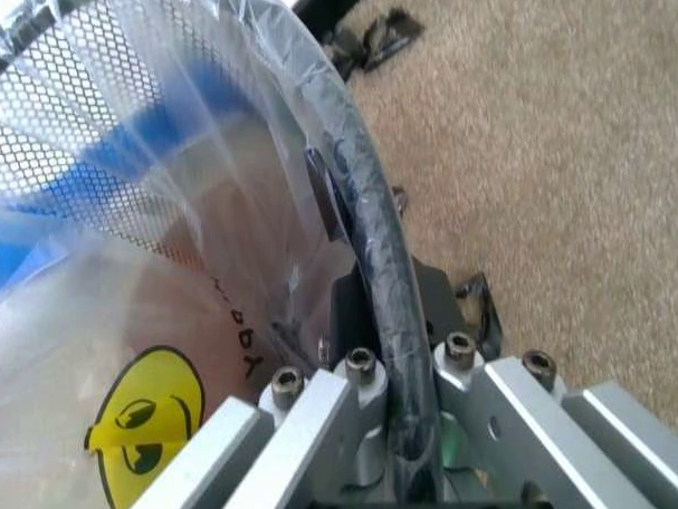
(1) Camera distance of the surface at x=620, y=67? (Unit: mm)
Solution: 284
(2) Camera distance of the surface at x=677, y=368? (Unit: mm)
Solution: 241
(3) Camera distance of the surface at x=546, y=248? (Unit: mm)
Solution: 292
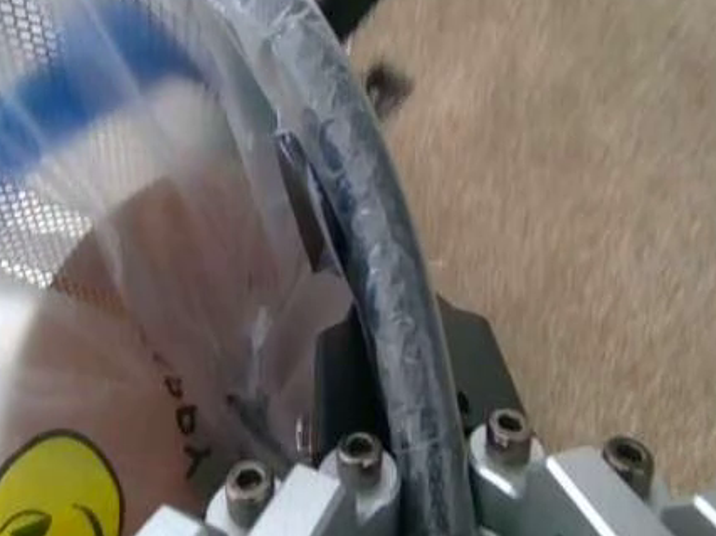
(4) Camera distance of the surface at x=644, y=390? (Unit: mm)
Solution: 333
(5) Camera distance of the surface at x=711, y=47? (Unit: mm)
Solution: 351
(6) Camera distance of the surface at x=575, y=373? (Unit: mm)
Solution: 356
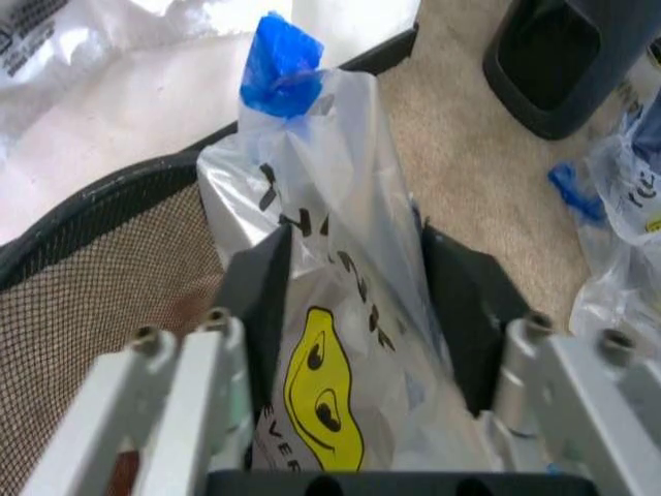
(7) Camera distance of the surface at x=412, y=23? (Unit: mm)
Solution: 654
(8) Camera distance of the surface at x=22, y=372? (Unit: mm)
Solution: 385
(9) Camera distance of the surface at x=84, y=21? (Unit: mm)
Solution: 290
